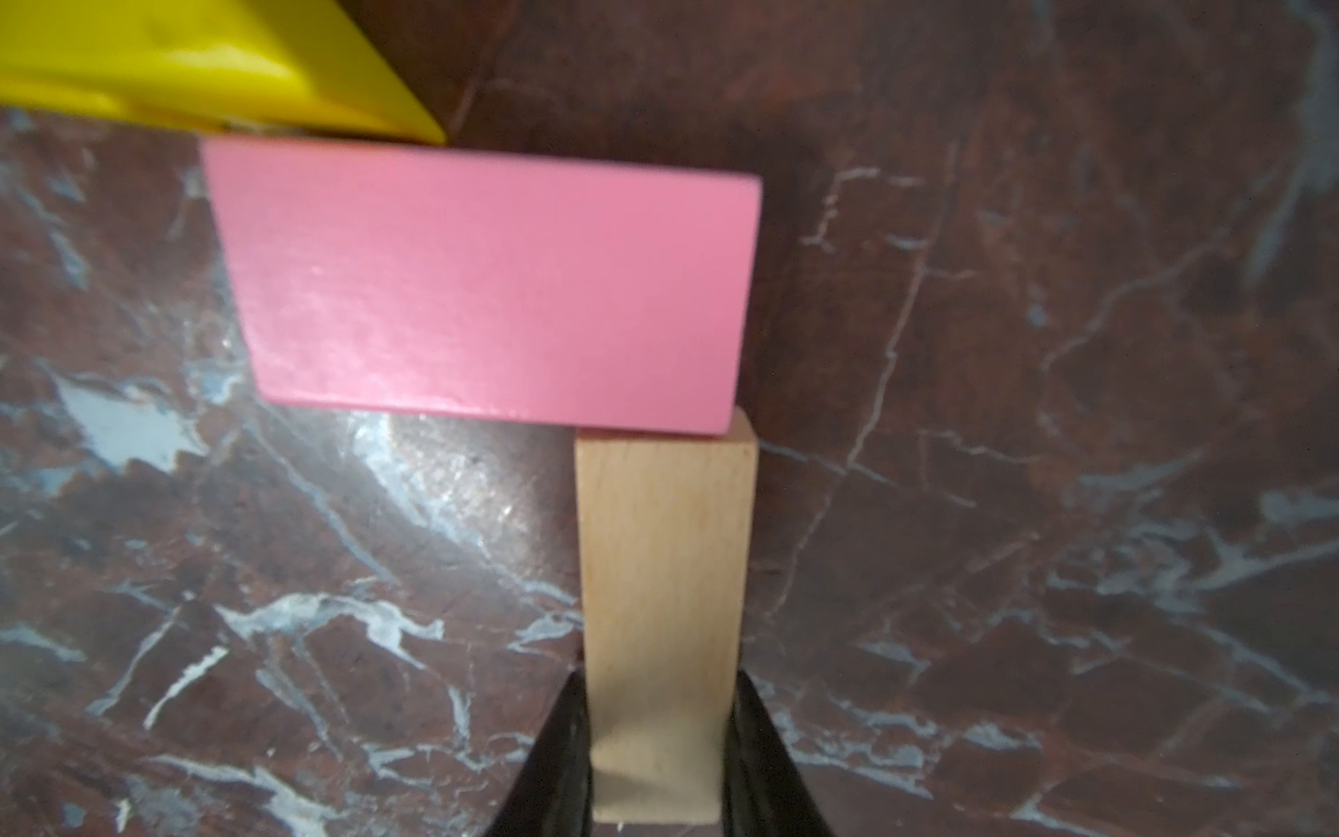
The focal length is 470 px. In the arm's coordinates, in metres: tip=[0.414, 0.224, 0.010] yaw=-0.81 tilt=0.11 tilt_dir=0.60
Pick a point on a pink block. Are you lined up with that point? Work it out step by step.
Pink block: pixel (462, 283)
Spot straight below the gripper: (659, 686)
Offset right in the picture ≈ -0.024 m
Offset up in the picture ≈ 0.075 m
Picture right, in the arm's axes = (cos(yaw), sin(yaw)) = (cos(-0.81), sin(-0.81)) = (0.689, -0.724)
Picture up, in the arm's axes = (-sin(yaw), cos(yaw)) = (0.724, 0.689)
Move = offset right × picture right + offset up × picture up = -0.024 × (0.689, -0.724) + 0.075 × (0.724, 0.689) = (0.038, 0.069) m
Target = tip + move = (0.414, 0.224) + (0.038, 0.069) = (0.452, 0.293) m
Length of the move = √(0.038² + 0.069²) = 0.079 m
Lined up (within 0.02 m)? 0.079 ≥ 0.02, so no
